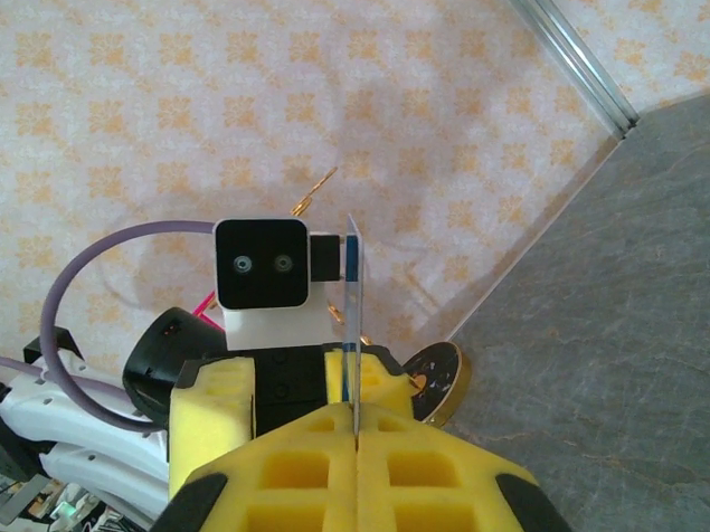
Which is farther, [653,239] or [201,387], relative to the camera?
[653,239]

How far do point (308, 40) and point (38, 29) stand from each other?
373 mm

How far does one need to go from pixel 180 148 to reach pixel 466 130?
0.460 m

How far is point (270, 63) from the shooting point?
0.663 meters

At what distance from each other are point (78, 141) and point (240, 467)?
2.326 ft

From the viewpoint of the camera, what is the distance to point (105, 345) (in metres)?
0.658

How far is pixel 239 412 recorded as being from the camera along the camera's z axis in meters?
0.118

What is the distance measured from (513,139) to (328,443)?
0.775m

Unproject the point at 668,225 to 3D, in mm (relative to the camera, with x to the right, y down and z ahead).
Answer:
(348, -45, 477)

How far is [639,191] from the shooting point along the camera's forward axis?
0.564m

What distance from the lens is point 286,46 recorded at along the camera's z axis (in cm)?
66.5

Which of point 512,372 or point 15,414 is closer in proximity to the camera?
point 15,414

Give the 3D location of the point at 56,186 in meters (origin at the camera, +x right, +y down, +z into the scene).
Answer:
(-0.429, -0.115, 0.626)

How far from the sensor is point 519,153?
755mm

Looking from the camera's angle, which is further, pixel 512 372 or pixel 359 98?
pixel 359 98

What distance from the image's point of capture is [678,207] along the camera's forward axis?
0.485 m

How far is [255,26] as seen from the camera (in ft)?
2.145

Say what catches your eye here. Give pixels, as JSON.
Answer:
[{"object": "credit card", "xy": [353, 276]}]
